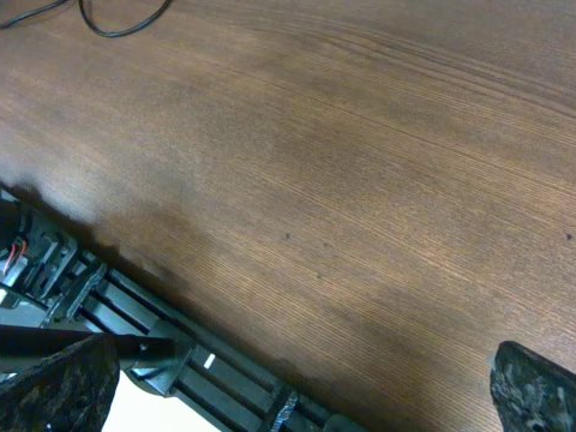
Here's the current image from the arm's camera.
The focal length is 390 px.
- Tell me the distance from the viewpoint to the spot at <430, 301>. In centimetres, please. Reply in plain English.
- The distance between the lens and the spot at <430, 301> is 32.1 cm.
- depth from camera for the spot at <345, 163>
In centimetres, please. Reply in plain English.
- Seen from the camera, the spot at <345, 163> lies at a depth of 38.8 cm.
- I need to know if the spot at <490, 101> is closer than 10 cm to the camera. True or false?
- False.
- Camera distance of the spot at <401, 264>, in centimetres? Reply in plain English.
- In this image, the depth of the spot at <401, 264> is roughly 33.9 cm.
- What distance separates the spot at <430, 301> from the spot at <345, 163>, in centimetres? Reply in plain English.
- A string stretched from the spot at <430, 301> to the spot at <345, 163> would measure 15.4 cm.
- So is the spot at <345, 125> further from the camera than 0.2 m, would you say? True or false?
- True.
